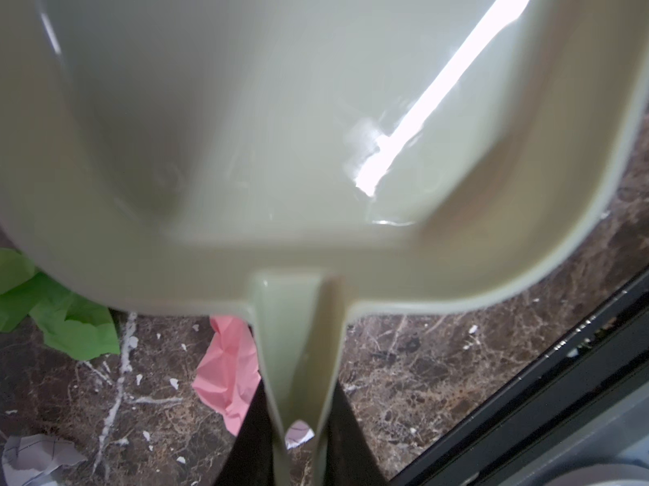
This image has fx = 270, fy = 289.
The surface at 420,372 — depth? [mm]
171 millimetres
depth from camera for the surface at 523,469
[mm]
200 millimetres
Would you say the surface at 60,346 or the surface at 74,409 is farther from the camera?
the surface at 74,409
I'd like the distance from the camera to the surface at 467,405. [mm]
182 millimetres
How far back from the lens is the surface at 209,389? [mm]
139 millimetres
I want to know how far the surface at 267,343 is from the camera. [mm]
67 millimetres
